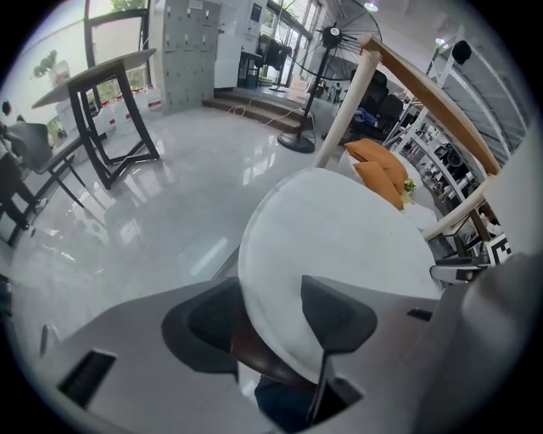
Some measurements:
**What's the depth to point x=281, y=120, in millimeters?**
1486 millimeters

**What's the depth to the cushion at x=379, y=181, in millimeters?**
651 millimeters

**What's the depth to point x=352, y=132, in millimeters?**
1348 millimeters

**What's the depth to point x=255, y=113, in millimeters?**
1546 millimeters

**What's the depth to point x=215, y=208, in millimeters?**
706 millimeters

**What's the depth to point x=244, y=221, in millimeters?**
698 millimeters

